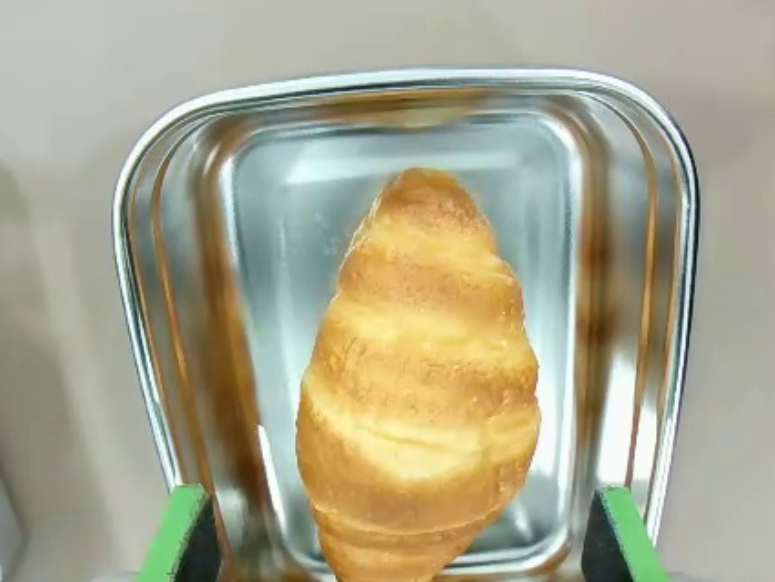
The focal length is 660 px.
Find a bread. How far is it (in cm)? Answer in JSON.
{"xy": [420, 409], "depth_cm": 15.9}
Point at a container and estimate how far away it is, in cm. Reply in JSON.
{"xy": [245, 190], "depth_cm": 18.5}
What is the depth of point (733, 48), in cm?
17.0
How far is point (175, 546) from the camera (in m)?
0.111
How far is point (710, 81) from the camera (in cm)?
17.5
